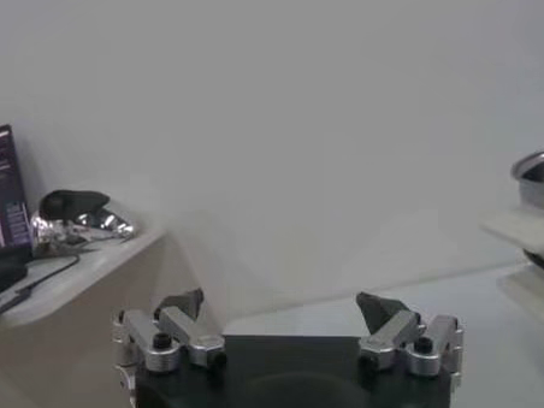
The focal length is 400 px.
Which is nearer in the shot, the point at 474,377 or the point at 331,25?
the point at 474,377

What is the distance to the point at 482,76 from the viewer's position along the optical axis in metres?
0.64

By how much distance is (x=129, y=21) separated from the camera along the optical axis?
0.71 m

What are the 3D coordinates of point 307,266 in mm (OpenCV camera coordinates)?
(65, 115, 730)

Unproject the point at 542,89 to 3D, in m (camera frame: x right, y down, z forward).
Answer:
(0.425, -0.180, 0.628)

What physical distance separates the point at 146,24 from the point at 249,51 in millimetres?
198

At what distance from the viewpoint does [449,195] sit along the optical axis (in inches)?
26.59

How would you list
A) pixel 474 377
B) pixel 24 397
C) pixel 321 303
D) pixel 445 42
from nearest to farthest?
pixel 474 377, pixel 445 42, pixel 321 303, pixel 24 397

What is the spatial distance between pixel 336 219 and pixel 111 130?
1.488 feet

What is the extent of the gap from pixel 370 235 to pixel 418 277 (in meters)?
0.11

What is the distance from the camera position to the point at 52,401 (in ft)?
2.79

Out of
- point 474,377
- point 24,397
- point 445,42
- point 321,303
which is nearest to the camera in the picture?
point 474,377

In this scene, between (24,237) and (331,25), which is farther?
(24,237)

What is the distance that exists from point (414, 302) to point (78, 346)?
2.223 ft

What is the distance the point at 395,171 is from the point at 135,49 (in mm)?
513

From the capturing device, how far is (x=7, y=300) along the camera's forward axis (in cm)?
43.1

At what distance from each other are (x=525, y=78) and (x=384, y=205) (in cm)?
29.3

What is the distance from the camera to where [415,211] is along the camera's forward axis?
2.254 ft

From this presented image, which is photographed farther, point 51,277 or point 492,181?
point 492,181

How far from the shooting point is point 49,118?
76.6 cm

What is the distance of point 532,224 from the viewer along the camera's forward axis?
0.29 m

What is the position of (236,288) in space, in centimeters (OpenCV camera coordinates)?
(-6.8, 16.0, 75.6)

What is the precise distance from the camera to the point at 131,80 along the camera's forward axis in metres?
0.73
